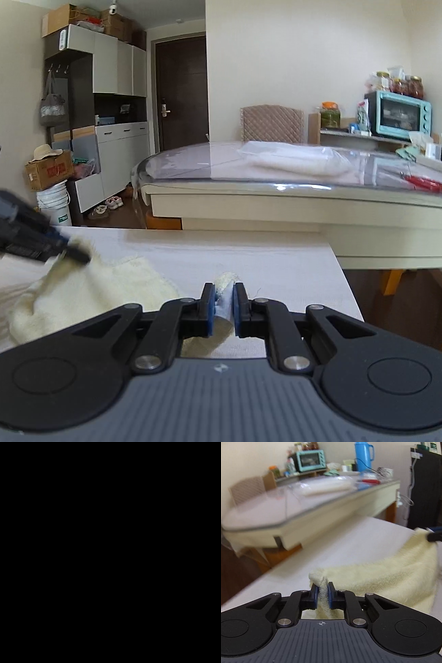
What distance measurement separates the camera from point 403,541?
281 mm

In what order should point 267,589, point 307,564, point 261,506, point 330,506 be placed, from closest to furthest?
point 267,589 → point 307,564 → point 330,506 → point 261,506

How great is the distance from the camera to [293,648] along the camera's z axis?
0.041 m

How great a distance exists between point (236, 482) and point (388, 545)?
1.648 meters

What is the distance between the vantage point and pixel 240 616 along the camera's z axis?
0.168ft

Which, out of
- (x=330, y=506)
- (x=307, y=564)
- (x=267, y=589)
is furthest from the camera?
(x=330, y=506)

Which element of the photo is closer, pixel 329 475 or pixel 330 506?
pixel 330 506

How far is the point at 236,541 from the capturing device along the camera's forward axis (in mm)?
277

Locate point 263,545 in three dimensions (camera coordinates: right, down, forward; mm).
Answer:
(-148, -17, 252)

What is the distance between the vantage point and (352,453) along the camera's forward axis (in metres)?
1.094

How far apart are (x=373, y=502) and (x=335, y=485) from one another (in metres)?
0.197

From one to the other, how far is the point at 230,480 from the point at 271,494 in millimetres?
1078

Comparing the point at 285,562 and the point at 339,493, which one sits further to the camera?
the point at 339,493

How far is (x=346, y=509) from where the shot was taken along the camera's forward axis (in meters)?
0.357

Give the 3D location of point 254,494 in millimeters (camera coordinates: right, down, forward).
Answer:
(-878, -685, 1171)

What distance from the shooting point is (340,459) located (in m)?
1.257

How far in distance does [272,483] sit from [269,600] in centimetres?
143.0

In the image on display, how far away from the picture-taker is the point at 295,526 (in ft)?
0.820

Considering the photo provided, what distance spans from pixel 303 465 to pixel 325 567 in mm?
1561

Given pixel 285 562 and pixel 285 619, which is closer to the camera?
pixel 285 619

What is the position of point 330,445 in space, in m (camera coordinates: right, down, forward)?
(0.013, -1.358, 1.193)

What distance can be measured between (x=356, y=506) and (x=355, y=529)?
0.102 metres

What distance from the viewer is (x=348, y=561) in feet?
0.833
